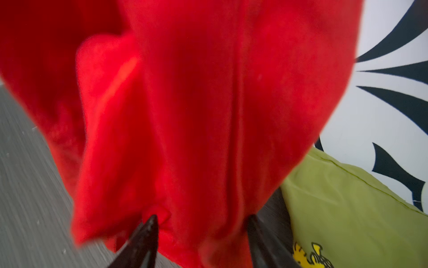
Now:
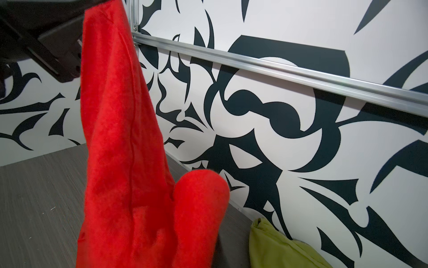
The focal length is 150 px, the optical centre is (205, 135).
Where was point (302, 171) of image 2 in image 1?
[366, 58]
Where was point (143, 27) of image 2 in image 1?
out of view
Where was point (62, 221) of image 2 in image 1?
[45, 139]
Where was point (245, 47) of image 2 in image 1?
out of view
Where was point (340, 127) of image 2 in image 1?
out of view
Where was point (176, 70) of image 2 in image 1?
out of view
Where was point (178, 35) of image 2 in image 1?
out of view
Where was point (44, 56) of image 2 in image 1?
moved
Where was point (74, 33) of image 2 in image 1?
moved
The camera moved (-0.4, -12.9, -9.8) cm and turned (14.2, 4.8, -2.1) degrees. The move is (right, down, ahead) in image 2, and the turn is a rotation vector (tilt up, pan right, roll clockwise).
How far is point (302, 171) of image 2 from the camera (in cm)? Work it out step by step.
In image 1: (366, 58)
Lens distortion: small, but non-square pixels can throw off triangulation
Depth by eye ≈ 38.8 cm
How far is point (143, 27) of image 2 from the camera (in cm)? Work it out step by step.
In image 1: out of view, so can't triangulate
Depth by eye ≈ 61.4 cm
